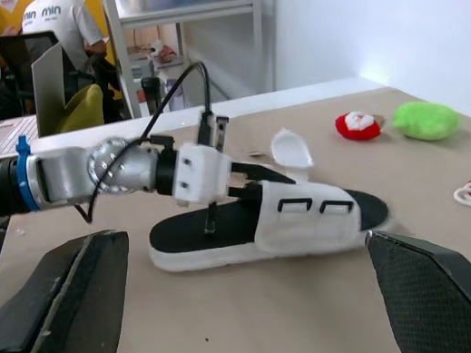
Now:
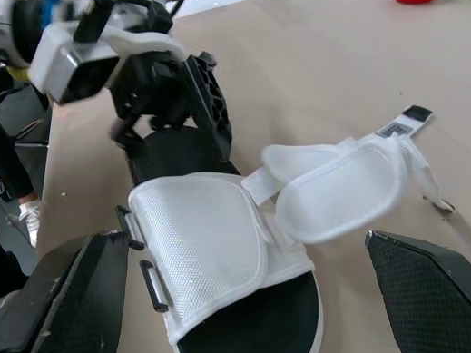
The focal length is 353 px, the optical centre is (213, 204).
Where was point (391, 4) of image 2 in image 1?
[338, 139]
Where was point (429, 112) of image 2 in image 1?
hidden
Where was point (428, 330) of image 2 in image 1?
on the gripper
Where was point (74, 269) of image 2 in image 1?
on the gripper
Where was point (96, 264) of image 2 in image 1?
on the gripper
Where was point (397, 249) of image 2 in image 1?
on the gripper
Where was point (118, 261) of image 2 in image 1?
on the gripper
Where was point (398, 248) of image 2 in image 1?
on the gripper
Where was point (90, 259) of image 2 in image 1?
on the gripper
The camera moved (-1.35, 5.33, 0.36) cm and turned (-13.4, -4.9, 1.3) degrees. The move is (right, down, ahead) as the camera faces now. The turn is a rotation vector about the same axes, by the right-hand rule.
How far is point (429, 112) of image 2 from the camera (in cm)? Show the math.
Same point in image 1: hidden, so can't triangulate
Depth ~ 32.7 cm
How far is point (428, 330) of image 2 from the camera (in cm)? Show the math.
Same point in image 1: it moves with the camera, so can't triangulate
Depth ~ 7.3 cm
